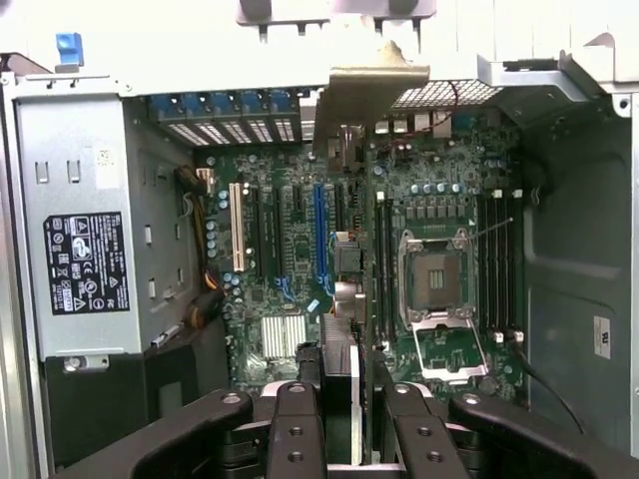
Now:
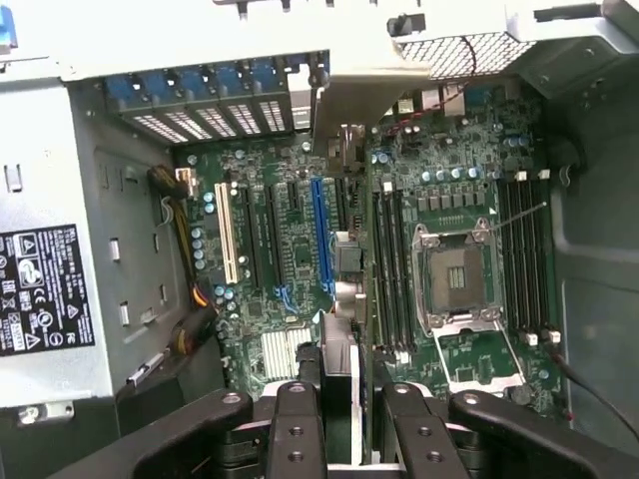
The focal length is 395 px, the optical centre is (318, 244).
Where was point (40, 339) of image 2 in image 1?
[85, 303]
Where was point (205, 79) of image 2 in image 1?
[231, 98]
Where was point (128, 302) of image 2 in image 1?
[154, 279]
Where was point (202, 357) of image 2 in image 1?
[210, 332]
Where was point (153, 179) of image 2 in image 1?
[179, 177]
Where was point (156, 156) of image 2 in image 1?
[182, 157]
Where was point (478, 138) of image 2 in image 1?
[463, 157]
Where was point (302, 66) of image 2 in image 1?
[311, 92]
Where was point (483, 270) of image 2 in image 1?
[460, 274]
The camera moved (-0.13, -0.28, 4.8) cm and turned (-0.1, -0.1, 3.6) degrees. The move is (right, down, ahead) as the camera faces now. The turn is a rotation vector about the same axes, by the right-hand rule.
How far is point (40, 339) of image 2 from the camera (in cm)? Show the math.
Match in image 1: (85, 303)
Lens distortion: small
Corrected for the turn = (85, 303) rotated by (0.1, 0.1, -3.6) degrees = (90, 317)
Parallax in x = 90 - 40 = 50 px
Pixels from centre = 90 - 318 = -228 px
Depth = (focal length · move right - pixels from centre · move ahead) / parallax = (395 · (-0.13) - (-228) · 4.8) / 50 = (-51.35 - (-1094.4)) / 50 = 1043.05 / 50 = 20.9 cm
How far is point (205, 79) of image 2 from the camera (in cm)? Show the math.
Match in image 1: (231, 98)
Lens distortion: small
Corrected for the turn = (231, 98) rotated by (0.1, 0.1, -3.6) degrees = (223, 103)
Parallax in y = 103 - 79 = 24 px
Pixels from centre = 103 - 244 = -141 px
Depth = (focal length · move down - pixels from centre · move ahead) / parallax = (395 · (-0.28) - (-141) · 4.8) / 24 = (-110.6 - (-676.8)) / 24 = 566.2 / 24 = 23.6 cm
